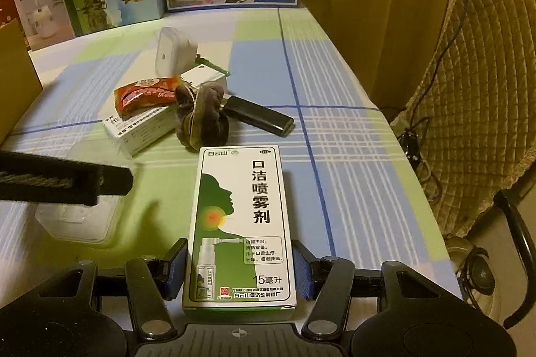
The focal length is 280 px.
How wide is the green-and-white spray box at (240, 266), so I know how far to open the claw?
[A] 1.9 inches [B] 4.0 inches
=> A
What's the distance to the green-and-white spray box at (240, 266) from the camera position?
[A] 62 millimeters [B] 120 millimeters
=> B
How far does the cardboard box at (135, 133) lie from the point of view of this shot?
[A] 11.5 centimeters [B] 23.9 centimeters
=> B
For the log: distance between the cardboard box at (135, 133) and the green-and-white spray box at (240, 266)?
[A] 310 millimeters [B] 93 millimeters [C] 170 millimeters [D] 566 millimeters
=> C
